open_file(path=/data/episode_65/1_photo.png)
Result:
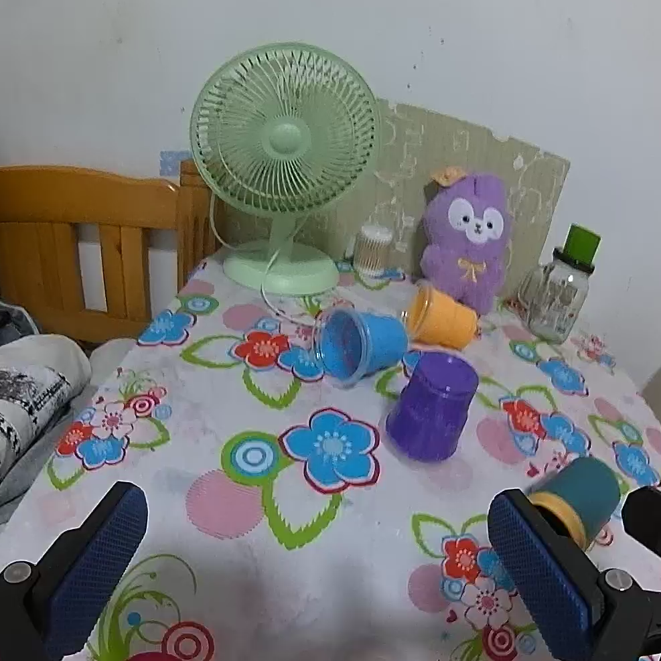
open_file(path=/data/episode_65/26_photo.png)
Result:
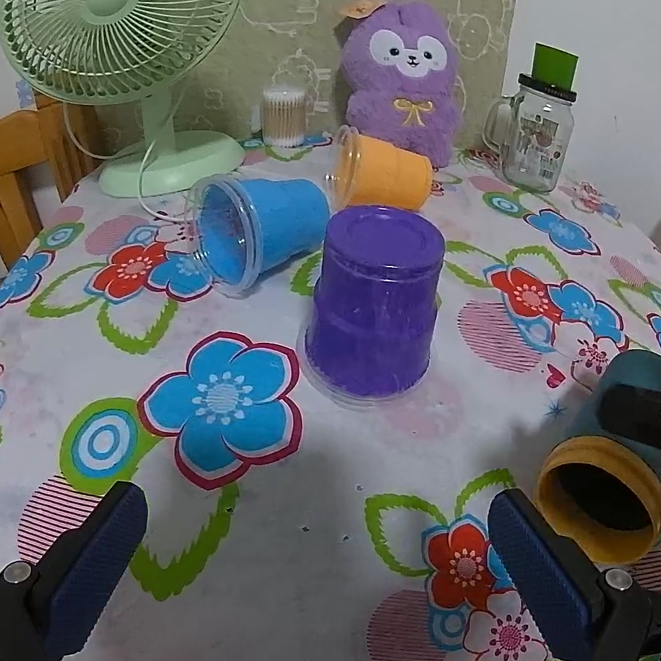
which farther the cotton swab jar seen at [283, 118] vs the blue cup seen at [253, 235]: The cotton swab jar
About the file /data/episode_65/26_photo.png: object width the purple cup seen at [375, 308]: 5.9cm
